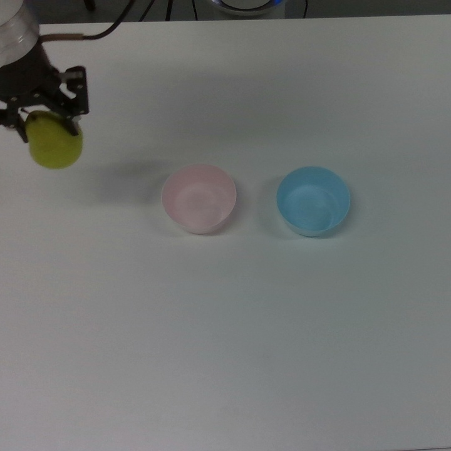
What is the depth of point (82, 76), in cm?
65.8
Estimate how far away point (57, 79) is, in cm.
64.3
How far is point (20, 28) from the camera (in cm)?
54.2
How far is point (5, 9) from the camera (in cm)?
51.5
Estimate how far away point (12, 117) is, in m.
0.668
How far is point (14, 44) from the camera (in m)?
0.547
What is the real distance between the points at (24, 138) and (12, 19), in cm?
22.1
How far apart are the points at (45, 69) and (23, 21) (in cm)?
7.8
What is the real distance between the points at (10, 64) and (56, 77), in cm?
7.0
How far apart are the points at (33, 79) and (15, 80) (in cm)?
1.9
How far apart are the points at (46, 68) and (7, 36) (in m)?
0.083
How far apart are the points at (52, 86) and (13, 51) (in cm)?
9.6
